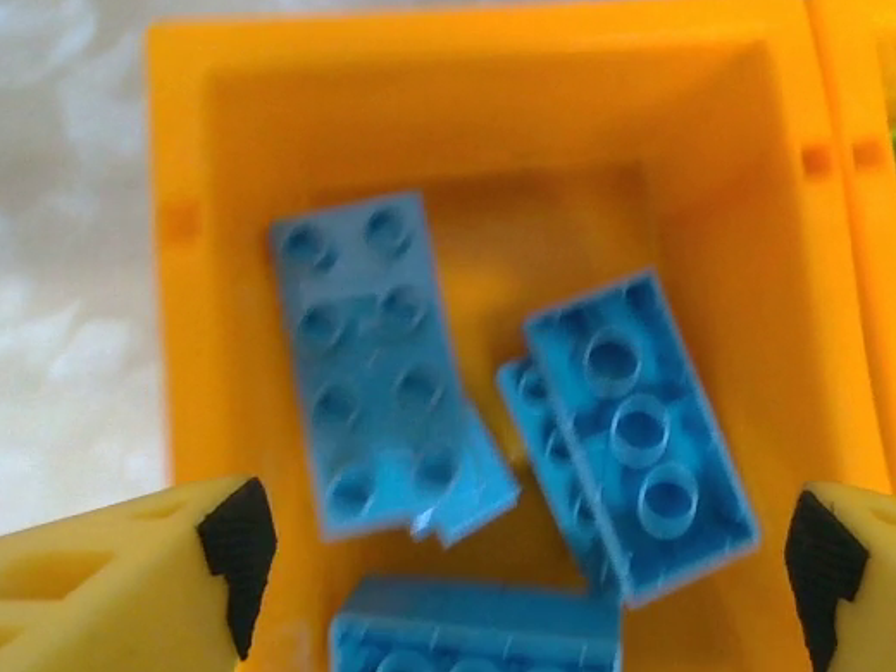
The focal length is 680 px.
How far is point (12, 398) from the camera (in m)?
0.174
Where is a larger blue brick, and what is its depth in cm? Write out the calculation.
Location: (424, 626)
Edge pixels: (331, 625), (619, 625)
Size in the image = 619 − 331 = 288 px
Real size ≈ 6.2 cm
Distance = focal length × real size ÷ size in the image = 680 × 6.2 ÷ 288 = 14.6 cm
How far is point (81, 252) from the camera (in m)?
0.181
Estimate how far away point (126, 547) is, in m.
0.070
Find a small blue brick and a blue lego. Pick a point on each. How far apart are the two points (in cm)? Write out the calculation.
Small blue brick: pixel (521, 385), depth ≈ 16.0 cm
Blue lego: pixel (640, 428), depth ≈ 14.8 cm
Difference in the image plane ≈ 2.7 cm
Depth difference = 16.0 − 14.8 = 1.2 cm
Straight-line distance = √(difference in the image plane² + depth difference²) = √(2.7² + 1.2²) = 3.0 cm
